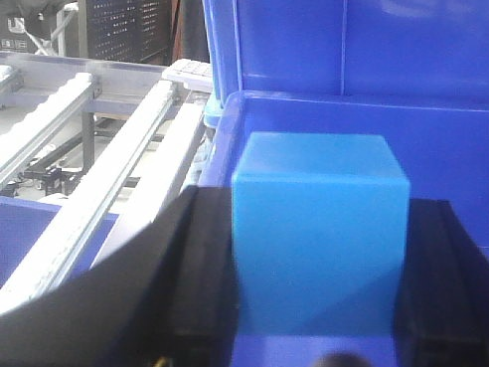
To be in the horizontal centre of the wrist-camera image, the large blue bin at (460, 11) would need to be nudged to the left.
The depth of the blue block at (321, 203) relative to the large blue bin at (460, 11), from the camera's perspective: closer.
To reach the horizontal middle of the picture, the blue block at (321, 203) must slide left.
